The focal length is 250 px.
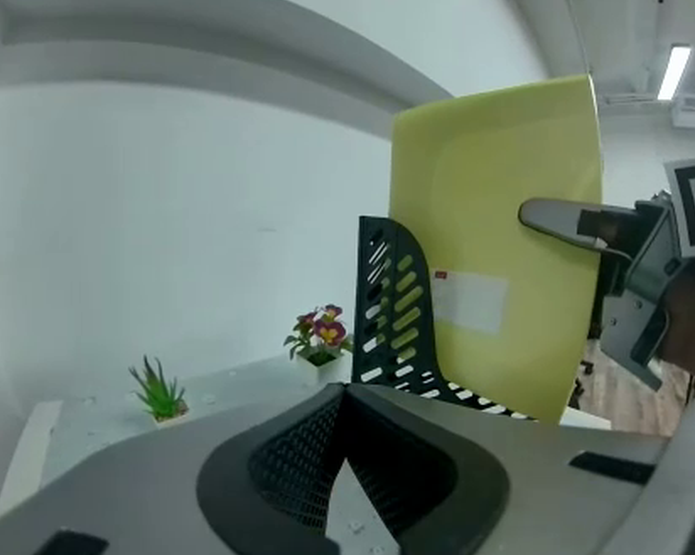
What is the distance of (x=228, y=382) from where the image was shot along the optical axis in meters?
0.46

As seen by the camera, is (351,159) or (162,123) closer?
(162,123)

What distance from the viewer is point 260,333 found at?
570mm

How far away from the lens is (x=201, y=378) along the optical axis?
0.46 m

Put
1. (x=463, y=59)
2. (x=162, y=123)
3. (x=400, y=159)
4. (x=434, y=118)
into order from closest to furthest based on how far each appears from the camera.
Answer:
(x=434, y=118) → (x=400, y=159) → (x=162, y=123) → (x=463, y=59)

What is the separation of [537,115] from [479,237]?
0.419 ft

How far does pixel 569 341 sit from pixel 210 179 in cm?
59.3

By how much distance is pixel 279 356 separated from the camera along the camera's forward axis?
1.882 ft

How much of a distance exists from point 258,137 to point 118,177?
0.30m

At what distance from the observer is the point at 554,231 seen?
172mm

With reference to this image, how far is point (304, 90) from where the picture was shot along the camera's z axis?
1.752 ft

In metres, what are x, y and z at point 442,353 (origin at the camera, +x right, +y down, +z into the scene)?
(0.102, 0.083, 0.262)

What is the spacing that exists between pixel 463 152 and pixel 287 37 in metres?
0.52

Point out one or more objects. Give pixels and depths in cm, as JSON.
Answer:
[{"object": "holder", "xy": [395, 314], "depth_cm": 29.7}, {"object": "folder", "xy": [503, 245], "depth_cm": 21.6}]

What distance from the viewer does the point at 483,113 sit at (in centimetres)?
20.3

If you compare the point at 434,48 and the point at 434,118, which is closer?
the point at 434,118

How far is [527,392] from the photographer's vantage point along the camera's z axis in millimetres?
199

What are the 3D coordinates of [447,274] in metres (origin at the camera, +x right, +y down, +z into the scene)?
(0.104, -0.003, 0.253)
